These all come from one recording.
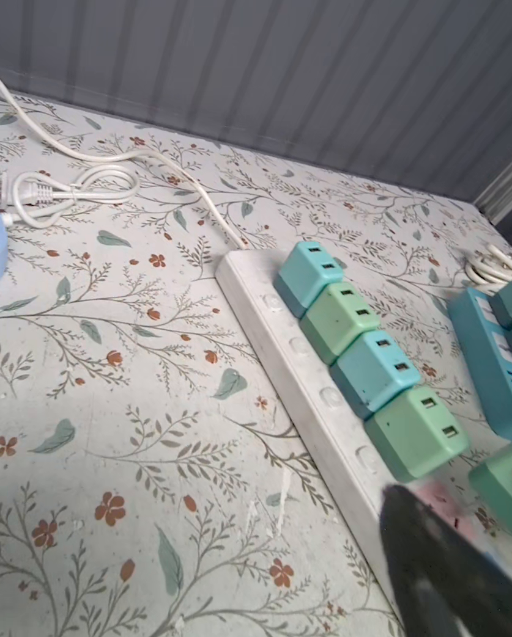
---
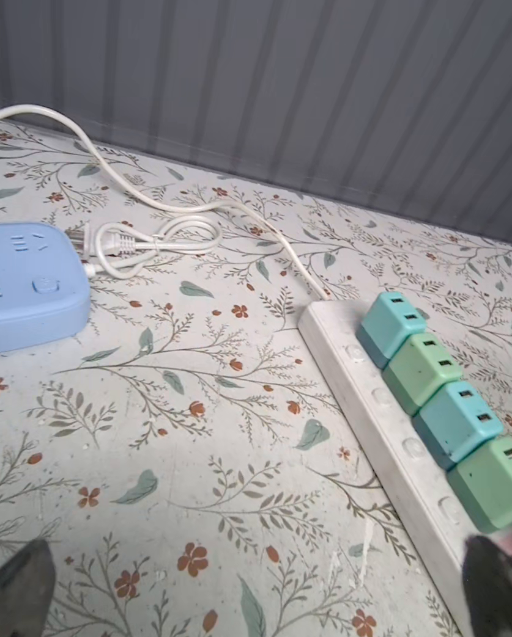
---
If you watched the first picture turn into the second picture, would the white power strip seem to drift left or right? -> right
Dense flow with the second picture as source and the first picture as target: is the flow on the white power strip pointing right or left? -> left
